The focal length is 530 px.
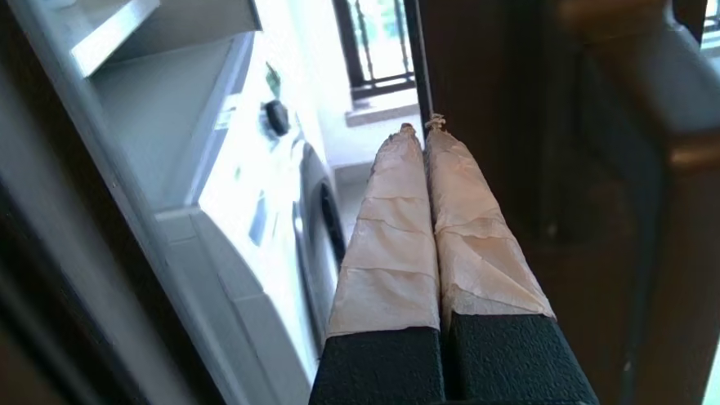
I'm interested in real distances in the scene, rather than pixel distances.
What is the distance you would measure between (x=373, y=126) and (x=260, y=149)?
1232mm

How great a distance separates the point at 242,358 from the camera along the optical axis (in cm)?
67.1

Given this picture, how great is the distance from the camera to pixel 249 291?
1.979ft

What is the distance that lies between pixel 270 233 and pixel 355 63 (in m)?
1.340

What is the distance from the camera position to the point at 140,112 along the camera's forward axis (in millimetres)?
748

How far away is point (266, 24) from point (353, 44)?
770mm

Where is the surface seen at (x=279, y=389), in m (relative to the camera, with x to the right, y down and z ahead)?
(-0.107, 0.247, 0.712)

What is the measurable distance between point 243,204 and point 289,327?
0.534ft

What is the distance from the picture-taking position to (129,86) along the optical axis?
0.849 meters

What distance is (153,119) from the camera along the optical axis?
0.719 m

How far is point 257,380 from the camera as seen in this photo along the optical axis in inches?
27.51

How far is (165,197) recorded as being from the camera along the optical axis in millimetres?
555

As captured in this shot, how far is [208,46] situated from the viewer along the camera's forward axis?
961mm

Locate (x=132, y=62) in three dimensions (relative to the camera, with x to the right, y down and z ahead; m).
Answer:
(-0.416, -0.257, 0.964)

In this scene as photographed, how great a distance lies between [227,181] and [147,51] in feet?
1.942

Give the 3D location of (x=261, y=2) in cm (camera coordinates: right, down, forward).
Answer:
(-21.0, -42.4, 110.3)

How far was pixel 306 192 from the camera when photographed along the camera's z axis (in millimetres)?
809
